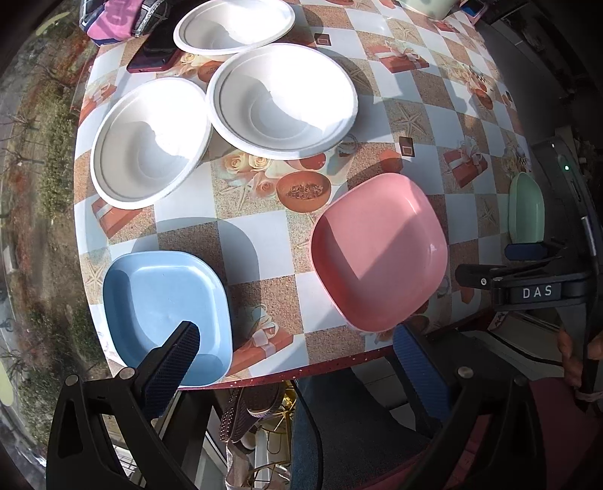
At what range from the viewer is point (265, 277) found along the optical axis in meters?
0.191

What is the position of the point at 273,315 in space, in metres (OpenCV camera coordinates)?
(-0.020, 0.052, 0.197)

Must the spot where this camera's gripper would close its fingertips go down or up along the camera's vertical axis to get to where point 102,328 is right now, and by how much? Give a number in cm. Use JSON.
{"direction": "down", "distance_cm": 4.4}

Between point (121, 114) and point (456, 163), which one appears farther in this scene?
point (456, 163)

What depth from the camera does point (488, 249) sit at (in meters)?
0.214

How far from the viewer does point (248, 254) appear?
18.8 centimetres

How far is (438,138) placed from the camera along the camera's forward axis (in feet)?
0.629

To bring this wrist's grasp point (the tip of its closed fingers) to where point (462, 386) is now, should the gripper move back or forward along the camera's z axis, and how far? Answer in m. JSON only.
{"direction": "back", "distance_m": 0.081}

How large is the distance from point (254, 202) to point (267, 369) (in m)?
0.154

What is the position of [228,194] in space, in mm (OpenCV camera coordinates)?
(-56, -50, 180)

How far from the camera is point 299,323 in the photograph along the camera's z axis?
0.656 feet

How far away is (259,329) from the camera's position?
0.646 feet

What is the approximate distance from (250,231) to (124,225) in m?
0.124

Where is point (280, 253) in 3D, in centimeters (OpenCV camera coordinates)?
(-1.3, -0.2, 19.0)

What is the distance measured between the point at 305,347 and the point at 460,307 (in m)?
0.194

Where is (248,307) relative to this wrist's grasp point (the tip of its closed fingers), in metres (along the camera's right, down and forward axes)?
(-0.041, 0.009, 0.062)

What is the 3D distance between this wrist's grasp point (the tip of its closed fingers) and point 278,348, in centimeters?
8.8

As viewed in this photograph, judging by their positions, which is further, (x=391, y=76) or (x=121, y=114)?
(x=391, y=76)

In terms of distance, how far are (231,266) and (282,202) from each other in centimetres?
6.7

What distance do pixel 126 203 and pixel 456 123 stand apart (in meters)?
0.346

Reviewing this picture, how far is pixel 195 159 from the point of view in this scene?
0.146 metres

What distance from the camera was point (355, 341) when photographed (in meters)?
0.210

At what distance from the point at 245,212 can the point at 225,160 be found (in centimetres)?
4.8

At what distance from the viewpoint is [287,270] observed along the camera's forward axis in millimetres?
193
